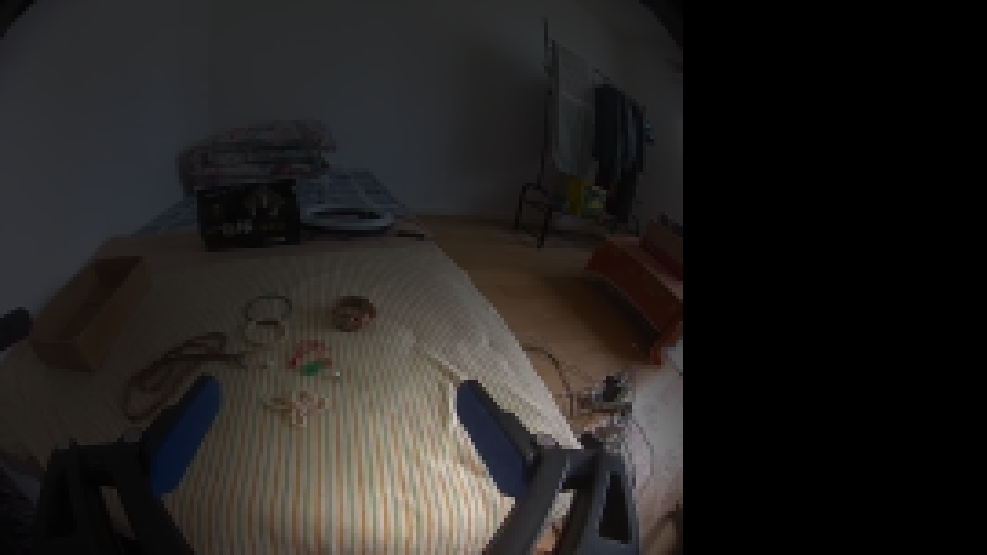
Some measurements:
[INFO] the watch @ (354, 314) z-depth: 0.41 meters
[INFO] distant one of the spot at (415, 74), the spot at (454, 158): the spot at (454, 158)
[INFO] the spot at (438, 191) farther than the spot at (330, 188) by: 0.64 meters
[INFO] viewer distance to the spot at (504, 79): 1.43 meters
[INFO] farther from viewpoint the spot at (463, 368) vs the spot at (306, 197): the spot at (306, 197)
